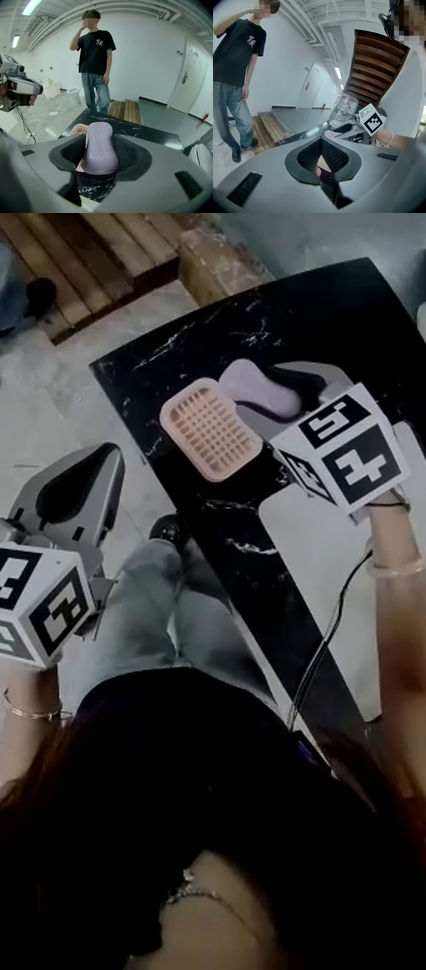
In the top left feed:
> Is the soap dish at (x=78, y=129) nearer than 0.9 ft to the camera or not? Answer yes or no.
yes
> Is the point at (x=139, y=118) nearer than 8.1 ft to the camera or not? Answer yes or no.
yes
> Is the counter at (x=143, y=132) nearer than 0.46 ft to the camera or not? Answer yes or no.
no
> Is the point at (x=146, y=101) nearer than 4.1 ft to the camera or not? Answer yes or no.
no
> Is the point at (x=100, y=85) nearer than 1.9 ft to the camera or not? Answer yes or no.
no
